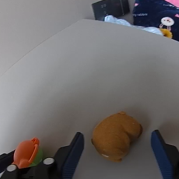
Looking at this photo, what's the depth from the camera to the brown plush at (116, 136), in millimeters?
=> approx. 102 millimeters
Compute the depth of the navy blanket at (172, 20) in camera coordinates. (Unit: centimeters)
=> approx. 31.7 centimeters
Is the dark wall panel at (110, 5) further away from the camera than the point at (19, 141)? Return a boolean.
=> true
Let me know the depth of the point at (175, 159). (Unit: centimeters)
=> approx. 6.4 centimeters
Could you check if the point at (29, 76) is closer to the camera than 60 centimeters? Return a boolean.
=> true
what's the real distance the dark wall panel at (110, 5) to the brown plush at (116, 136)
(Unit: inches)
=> approx. 18.5 inches
